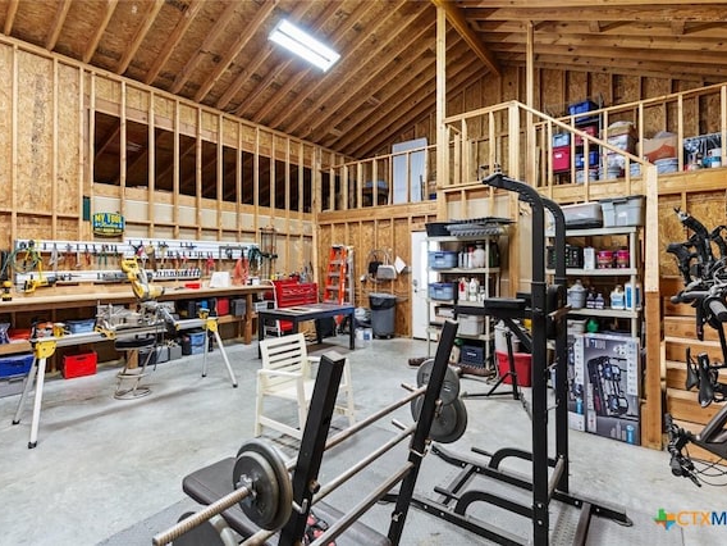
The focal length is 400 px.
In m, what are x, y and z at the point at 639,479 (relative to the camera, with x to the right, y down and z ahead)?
(1.88, 1.41, 2.78)

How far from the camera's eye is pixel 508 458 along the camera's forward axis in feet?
10.3

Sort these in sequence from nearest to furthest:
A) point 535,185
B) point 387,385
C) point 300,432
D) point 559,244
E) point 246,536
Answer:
point 246,536 → point 559,244 → point 300,432 → point 387,385 → point 535,185

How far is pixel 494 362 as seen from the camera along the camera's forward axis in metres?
5.47

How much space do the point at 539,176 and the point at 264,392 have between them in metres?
6.60

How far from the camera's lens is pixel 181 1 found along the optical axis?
5.61 meters

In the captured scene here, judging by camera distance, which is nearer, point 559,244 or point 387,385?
point 559,244

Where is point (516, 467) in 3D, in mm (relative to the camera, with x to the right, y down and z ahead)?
(1129, 1434, 2992)

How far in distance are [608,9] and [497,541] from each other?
21.4 ft

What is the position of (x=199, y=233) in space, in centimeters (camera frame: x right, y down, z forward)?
(-295, -70, 709)

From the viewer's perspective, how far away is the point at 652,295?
3.36 m

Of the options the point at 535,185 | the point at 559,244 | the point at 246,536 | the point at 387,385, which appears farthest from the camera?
the point at 535,185

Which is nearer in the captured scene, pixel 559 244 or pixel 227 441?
pixel 559 244

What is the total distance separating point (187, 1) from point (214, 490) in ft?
21.1

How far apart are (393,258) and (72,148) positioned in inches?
223

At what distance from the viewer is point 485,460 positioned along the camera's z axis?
3.04m

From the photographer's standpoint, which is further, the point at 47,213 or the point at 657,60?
the point at 657,60

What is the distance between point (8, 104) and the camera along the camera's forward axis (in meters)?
5.03

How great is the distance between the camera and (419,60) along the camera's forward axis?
824 cm

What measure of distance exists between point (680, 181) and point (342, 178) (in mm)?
6302

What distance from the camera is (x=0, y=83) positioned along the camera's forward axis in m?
4.98

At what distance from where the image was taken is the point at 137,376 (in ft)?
15.1

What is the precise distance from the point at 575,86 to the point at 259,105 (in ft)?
21.1
